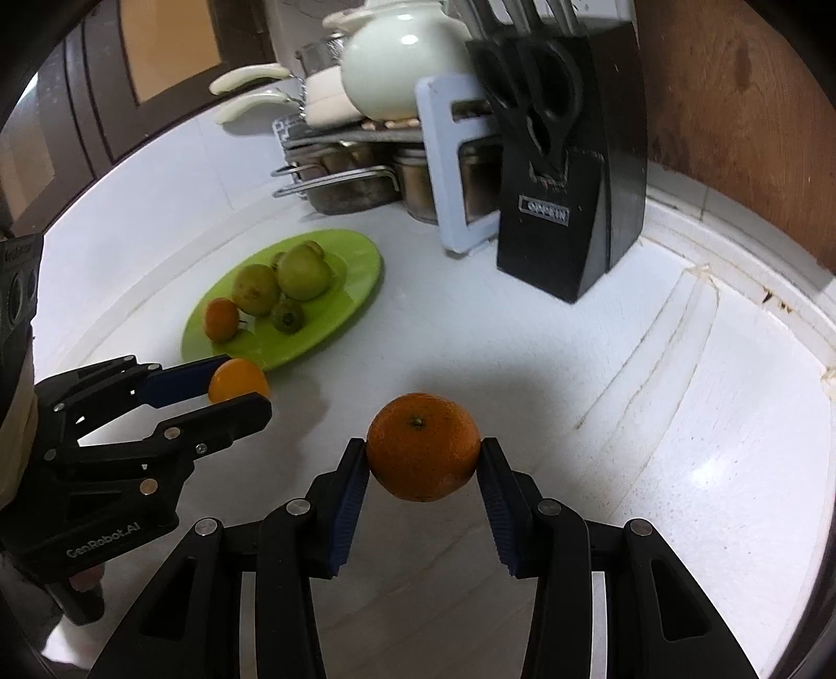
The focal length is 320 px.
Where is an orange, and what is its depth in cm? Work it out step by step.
Position in the image: (422, 442)
Edges: (367, 434), (476, 462)
Apparent size = sqrt((476 - 367)^2 + (462 - 434)^2) = 113 px
Real size: about 3.9 cm
Distance from the camera = focal length * real size / apparent size = 320 * 3.9 / 113 = 11.0 cm
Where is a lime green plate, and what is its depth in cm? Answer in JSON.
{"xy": [352, 255], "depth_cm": 30.3}
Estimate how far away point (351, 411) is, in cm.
20.1
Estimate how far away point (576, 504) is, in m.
0.140
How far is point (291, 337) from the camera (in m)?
0.244
